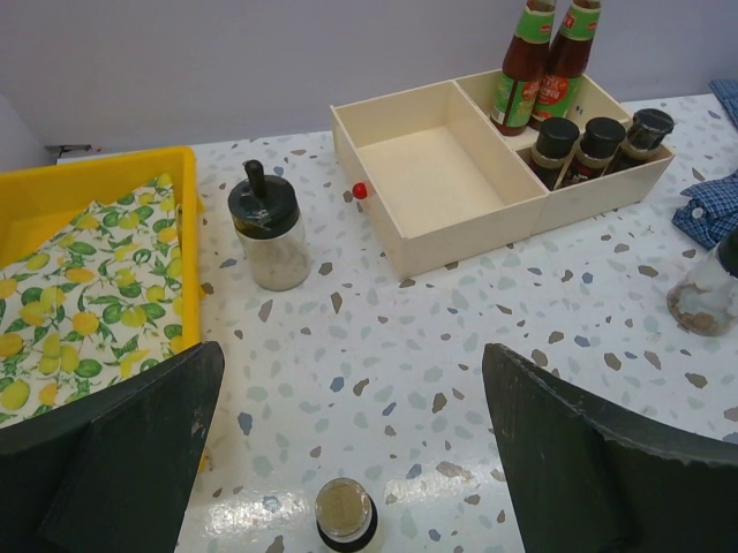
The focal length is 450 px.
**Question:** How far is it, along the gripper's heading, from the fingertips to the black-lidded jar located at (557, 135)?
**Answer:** about 33.7 cm

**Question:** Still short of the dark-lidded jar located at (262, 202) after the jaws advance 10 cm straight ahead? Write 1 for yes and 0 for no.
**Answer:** 1

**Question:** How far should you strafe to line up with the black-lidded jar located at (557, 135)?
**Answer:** 19.7 cm to the right

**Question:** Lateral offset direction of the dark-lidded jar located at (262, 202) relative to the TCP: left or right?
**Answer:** left

